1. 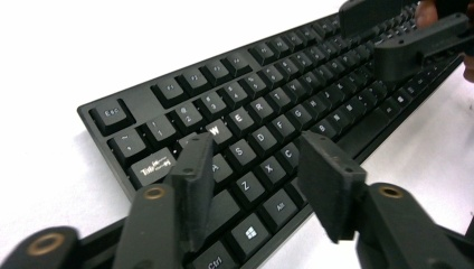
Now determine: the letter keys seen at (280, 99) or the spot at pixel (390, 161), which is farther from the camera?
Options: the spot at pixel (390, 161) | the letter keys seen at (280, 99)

the spot at pixel (390, 161)

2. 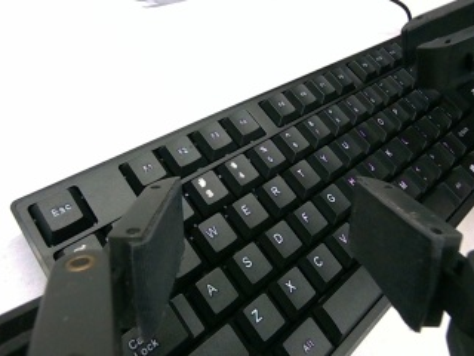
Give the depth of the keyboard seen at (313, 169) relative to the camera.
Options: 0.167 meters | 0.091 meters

0.167 meters

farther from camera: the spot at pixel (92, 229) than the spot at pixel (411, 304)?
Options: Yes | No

Yes

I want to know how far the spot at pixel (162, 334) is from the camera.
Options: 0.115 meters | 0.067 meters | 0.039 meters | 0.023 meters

0.115 meters

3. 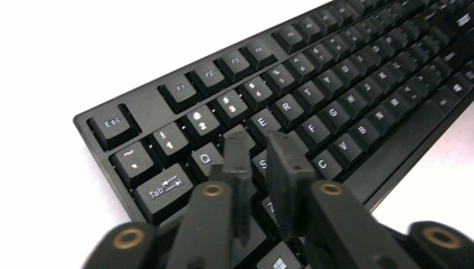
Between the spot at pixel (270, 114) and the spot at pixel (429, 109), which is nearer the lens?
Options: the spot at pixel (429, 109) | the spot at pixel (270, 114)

the spot at pixel (270, 114)

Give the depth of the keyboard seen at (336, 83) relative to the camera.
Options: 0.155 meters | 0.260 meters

0.155 meters

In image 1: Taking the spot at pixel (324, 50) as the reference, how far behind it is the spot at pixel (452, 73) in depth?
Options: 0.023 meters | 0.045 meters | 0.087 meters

0.087 meters

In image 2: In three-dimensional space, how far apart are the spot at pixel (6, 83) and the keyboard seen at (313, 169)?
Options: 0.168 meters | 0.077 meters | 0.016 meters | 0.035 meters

0.168 meters

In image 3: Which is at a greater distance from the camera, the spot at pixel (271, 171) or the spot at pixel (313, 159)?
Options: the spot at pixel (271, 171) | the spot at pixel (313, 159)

the spot at pixel (313, 159)

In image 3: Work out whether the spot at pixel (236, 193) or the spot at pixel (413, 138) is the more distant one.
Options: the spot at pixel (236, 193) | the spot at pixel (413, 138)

the spot at pixel (413, 138)

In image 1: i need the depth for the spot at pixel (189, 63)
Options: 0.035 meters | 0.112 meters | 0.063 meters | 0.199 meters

0.199 meters

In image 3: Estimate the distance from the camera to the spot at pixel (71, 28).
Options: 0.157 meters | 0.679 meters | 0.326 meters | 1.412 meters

0.157 meters

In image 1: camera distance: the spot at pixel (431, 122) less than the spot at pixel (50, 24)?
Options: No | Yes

No

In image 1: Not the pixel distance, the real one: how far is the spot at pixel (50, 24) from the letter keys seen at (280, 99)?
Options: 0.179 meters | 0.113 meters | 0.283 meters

0.179 meters

